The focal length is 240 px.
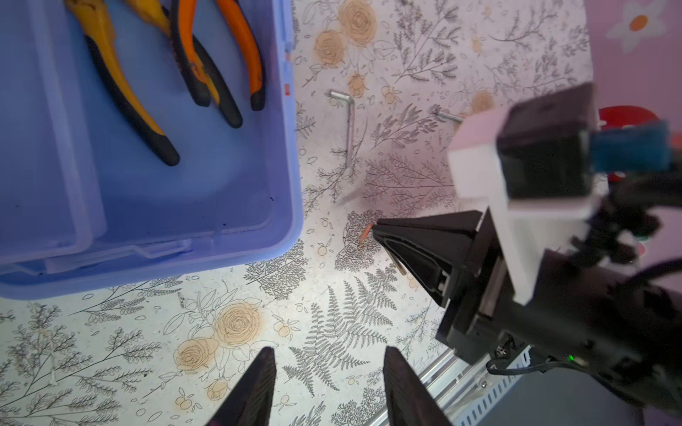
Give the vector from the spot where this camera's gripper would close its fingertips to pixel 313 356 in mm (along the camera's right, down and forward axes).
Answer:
(-17, 77, 151)

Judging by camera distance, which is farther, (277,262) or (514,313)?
(277,262)

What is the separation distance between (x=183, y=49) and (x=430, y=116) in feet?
0.78

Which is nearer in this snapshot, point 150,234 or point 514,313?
point 514,313

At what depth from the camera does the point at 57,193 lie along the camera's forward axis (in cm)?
9.3

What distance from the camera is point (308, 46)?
0.21 metres

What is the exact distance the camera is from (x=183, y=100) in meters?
0.18

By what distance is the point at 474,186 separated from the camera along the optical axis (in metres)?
0.11

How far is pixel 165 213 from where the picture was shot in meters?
0.19

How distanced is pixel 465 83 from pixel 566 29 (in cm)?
20.8

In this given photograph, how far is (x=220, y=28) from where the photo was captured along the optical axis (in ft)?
0.61

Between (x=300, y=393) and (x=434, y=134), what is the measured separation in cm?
30.0

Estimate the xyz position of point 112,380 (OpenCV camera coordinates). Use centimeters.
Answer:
(-17.2, 11.5, 18.6)

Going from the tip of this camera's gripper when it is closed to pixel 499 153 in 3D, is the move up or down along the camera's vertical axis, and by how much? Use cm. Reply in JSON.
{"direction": "up", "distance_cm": 7.6}

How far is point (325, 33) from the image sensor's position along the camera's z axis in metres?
0.22

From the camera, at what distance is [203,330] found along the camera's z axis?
20.7cm

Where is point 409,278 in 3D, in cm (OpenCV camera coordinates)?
(9.3, 6.1, 27.9)

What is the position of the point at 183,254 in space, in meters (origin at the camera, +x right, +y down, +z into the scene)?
(-0.086, 0.017, 0.139)

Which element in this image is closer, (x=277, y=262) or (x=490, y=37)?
(x=277, y=262)

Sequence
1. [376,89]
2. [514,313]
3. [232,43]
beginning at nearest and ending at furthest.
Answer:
1. [514,313]
2. [232,43]
3. [376,89]

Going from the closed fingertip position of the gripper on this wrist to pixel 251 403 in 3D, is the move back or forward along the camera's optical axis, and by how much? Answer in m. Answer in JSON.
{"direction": "back", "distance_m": 0.027}

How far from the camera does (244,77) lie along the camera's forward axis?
195 millimetres

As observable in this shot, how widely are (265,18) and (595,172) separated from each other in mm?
186

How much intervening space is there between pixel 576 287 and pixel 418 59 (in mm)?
239

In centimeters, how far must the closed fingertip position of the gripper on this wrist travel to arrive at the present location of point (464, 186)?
9.2

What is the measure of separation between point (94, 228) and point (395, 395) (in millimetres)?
134

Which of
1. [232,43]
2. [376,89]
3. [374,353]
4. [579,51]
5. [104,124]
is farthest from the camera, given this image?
[579,51]
